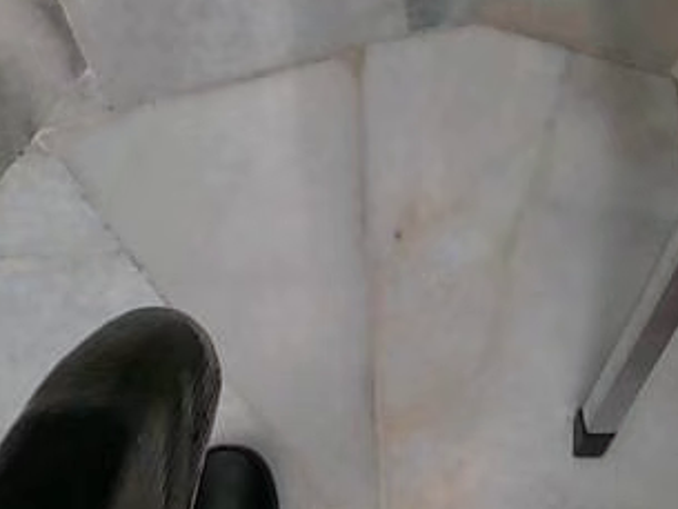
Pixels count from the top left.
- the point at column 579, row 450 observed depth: 25 in
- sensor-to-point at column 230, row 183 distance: 25 in
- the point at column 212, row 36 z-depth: 26 in
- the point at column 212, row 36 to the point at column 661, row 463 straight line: 18 in
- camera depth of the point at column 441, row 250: 25 in
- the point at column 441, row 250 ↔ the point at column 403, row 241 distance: 1 in
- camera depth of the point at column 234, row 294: 25 in
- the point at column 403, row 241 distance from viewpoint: 25 in
